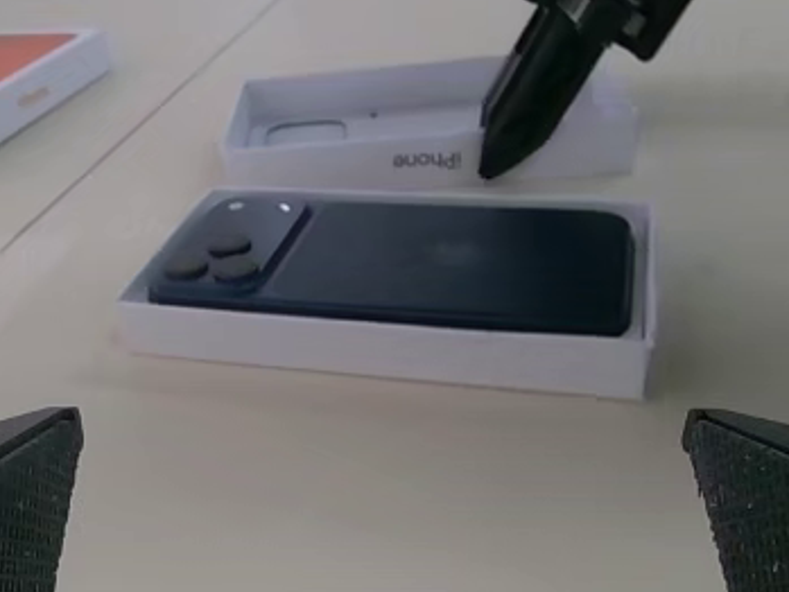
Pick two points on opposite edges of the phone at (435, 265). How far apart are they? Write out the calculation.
Physical span ≈ 15.8 cm
Endpoints: (167, 253), (634, 274)
Apparent span = sqrt((634 - 167)^2 + (274 - 253)^2) = 467 px
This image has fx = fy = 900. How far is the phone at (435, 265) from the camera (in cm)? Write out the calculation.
Distance = focal length * physical span / apparent span = 900 * 15.8 / 467 = 30.4 cm
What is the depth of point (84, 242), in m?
0.383
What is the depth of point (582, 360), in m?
0.259
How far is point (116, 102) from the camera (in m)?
0.523
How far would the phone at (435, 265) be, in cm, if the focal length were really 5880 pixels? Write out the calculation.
Distance = focal length * physical span / apparent span = 5880 * 15.8 / 467 = 198.9 cm
